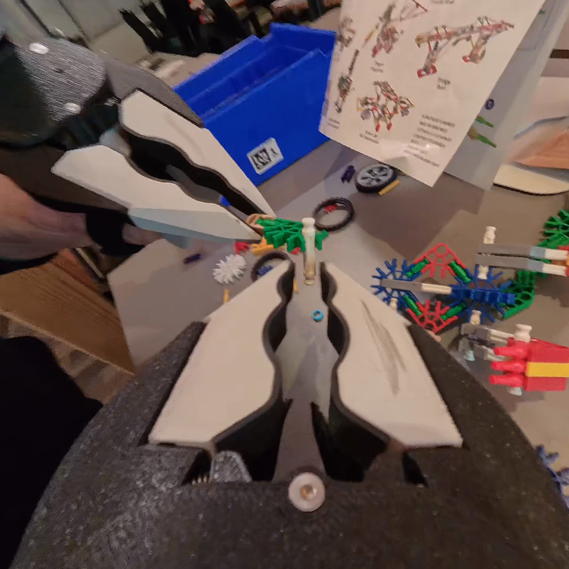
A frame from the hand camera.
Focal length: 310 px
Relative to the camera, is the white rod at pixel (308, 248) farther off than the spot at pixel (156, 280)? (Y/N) N
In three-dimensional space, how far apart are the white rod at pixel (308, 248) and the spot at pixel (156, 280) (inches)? around 12.0 in
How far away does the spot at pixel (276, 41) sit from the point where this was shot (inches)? around 19.8 in
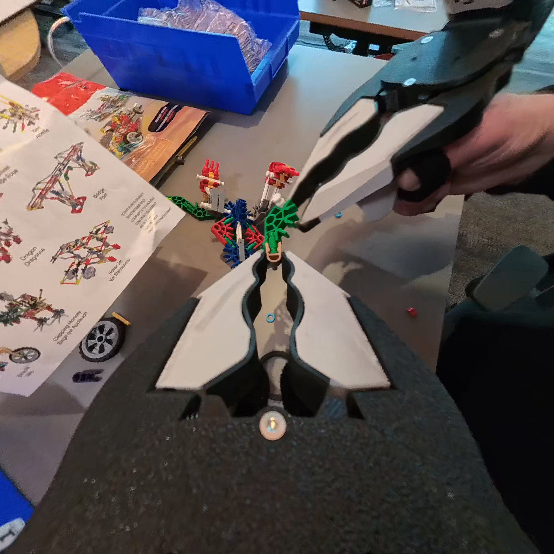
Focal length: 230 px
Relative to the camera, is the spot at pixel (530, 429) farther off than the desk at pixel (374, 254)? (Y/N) N
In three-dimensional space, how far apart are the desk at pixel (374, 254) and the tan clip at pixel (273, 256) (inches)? around 7.1 in
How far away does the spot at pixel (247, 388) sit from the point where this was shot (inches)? around 3.0 in
